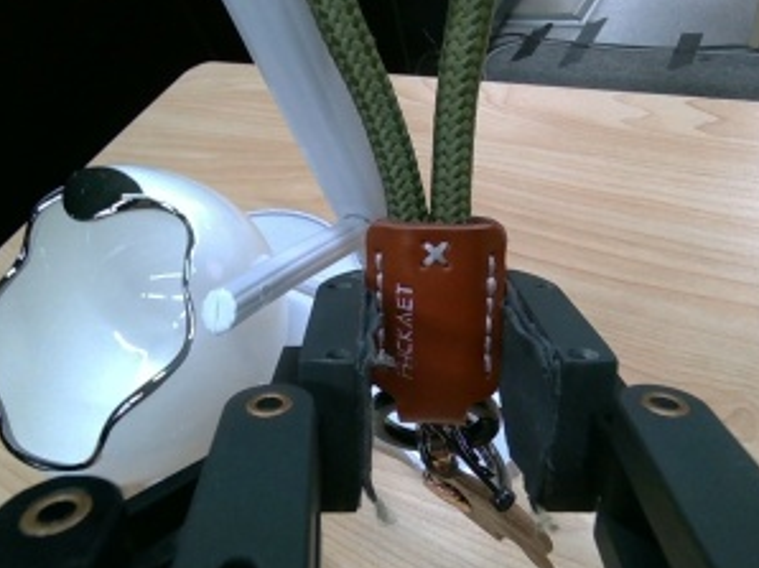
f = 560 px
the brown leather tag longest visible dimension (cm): 3.1
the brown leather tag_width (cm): 1.9
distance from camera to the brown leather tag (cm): 8.5
